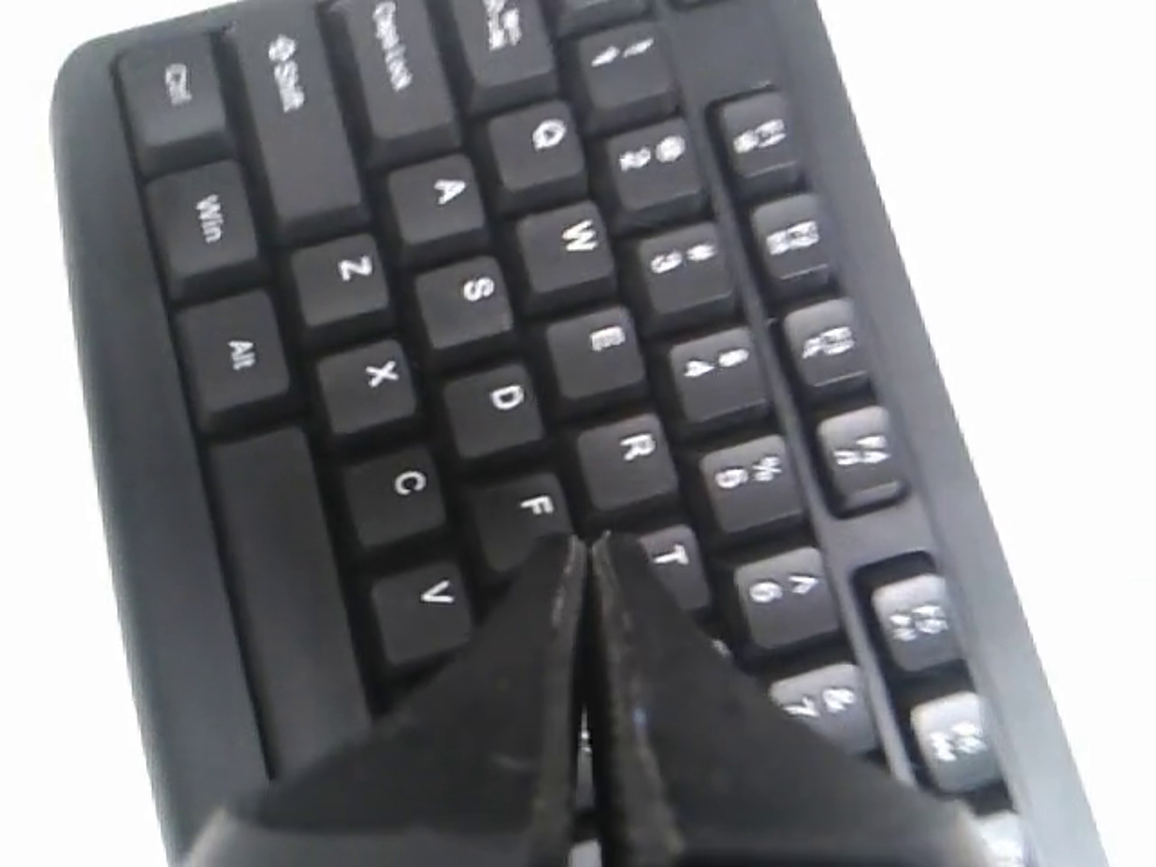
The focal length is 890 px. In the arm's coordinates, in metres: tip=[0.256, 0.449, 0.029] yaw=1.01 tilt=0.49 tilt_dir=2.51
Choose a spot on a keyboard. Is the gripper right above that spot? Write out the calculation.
Keyboard: at (452, 280)
Going straight down, the gripper lands at: (577, 624)
Gap right in the picture ~ -0.023 m
Gap up in the picture ~ 0.057 m
Picture right, in the arm's axes = (cos(yaw), sin(yaw)) = (cos(1.01), sin(1.01)) = (0.532, 0.847)
Picture up, in the arm's axes = (-sin(yaw), cos(yaw)) = (-0.847, 0.532)
Move = gap right * picture right + gap up * picture up = -0.023 * (0.532, 0.847) + 0.057 * (-0.847, 0.532) = (-0.061, 0.011) m
New position = tip + move = (0.256, 0.449) + (-0.061, 0.011) = (0.195, 0.460) m
Distance to move = sqrt((-0.061)**2 + 0.011**2) = 0.062 m
Lined up (within 0.02 m)? 0.062 >= 0.02, so no
